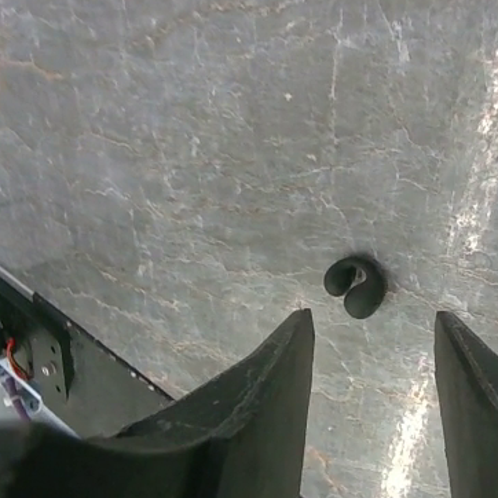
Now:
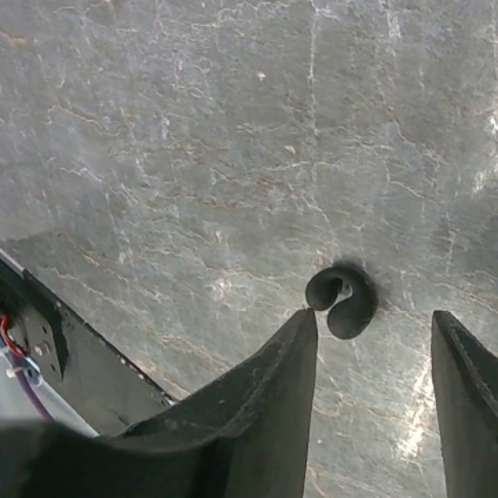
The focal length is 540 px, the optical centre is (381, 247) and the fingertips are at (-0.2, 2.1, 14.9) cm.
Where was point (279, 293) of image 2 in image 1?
[296, 288]
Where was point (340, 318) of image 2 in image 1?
[356, 299]
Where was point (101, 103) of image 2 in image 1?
[133, 128]
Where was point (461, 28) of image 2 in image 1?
[458, 52]
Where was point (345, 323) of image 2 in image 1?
[361, 304]
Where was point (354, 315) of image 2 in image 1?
[368, 296]
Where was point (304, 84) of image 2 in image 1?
[326, 102]
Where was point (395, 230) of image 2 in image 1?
[403, 220]
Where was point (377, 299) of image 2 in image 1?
[387, 283]
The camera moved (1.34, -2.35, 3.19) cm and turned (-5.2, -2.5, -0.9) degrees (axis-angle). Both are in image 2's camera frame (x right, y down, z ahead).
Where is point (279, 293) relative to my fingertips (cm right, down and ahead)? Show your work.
In image 1: (296, 288)
Lens distortion: small
Without the rotation = (296, 288) rotated by (5.2, 2.5, 0.9) degrees = (320, 238)
Parallax in y = 238 − 293 = -55 px
Pixels from centre = 238 − 247 = -9 px
Depth = (focal length × move down − pixels from centre × move ahead) / parallax = (540 × (-2.35) − (-9) × 3.19) / (-55) = (-1269 − (-28.71)) / (-55) = -1240.29 / (-55) = 22.6 cm
Right of the camera = (x − centre x) × depth / focal length = (279 − 381) × 22.6 / 540 = -4.3 cm
Down from the camera = (y − centre y) × depth / focal length = (293 − 247) × 22.6 / 540 = 1.9 cm
From the fingertips = (right, down, depth) − fingertips = (-4.3, 1.9, 22.6) − (-0.2, 2.1, 14.9) = (-4.1, -0.2, 7.7) cm
Is that point where the fingertips would close? no
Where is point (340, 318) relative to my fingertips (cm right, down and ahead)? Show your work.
In image 1: (356, 299)
Lens distortion: small
Without the rotation = (356, 299) rotated by (5.2, 2.5, 0.9) degrees = (379, 250)
Parallax in y = 250 − 318 = -68 px
Pixels from centre = 250 − 247 = 3 px
Depth = (focal length × move down − pixels from centre × move ahead) / parallax = (540 × (-2.35) − 3 × 3.19) / (-68) = (-1269 − 9.57) / (-68) = -1278.57 / (-68) = 18.8 cm
Right of the camera = (x − centre x) × depth / focal length = (340 − 381) × 18.8 / 540 = -1.4 cm
Down from the camera = (y − centre y) × depth / focal length = (318 − 247) × 18.8 / 540 = 2.5 cm
From the fingertips = (right, down, depth) − fingertips = (-1.4, 2.5, 18.8) − (-0.2, 2.1, 14.9) = (-1.2, 0.4, 3.9) cm
Is that point where the fingertips would close? no
